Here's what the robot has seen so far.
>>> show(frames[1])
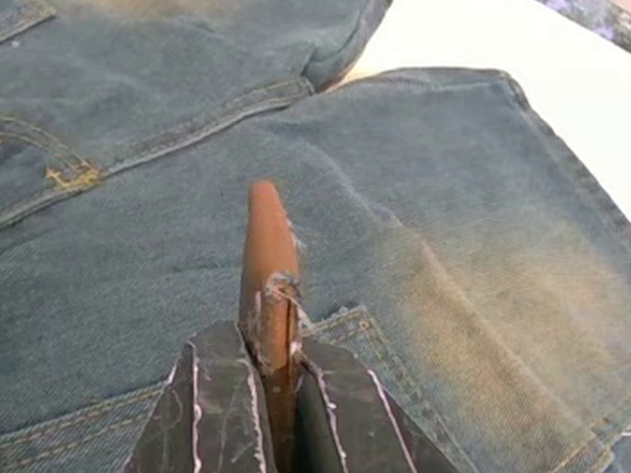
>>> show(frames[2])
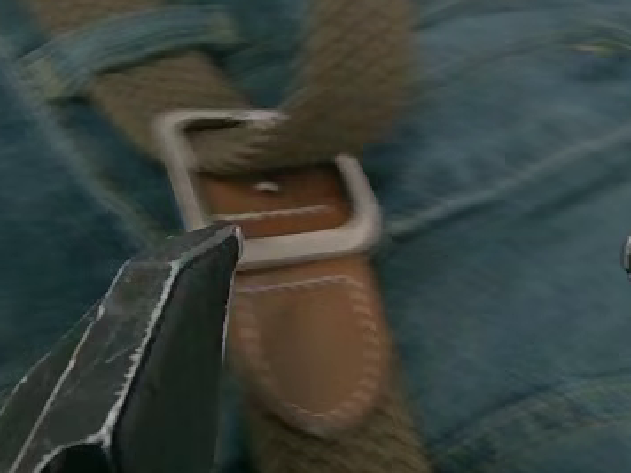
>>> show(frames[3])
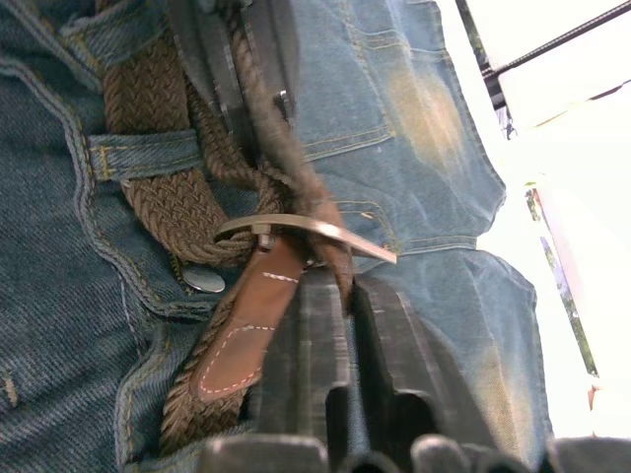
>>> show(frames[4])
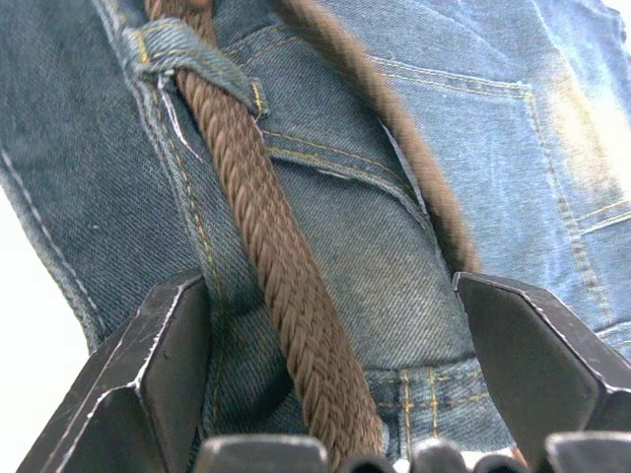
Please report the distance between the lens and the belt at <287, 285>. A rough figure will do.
It's roughly 80 millimeters from the lens.
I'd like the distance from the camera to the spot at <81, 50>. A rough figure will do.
I'd say 100 millimeters.
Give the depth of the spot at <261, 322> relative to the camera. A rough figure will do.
86 millimeters, roughly.
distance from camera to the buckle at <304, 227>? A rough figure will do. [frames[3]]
About 98 millimeters.
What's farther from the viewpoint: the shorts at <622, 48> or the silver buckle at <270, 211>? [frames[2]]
The shorts is more distant.
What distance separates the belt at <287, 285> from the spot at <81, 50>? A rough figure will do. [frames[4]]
About 84 millimeters, straight-line.
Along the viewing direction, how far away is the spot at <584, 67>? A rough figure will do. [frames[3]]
The depth is 608 millimeters.
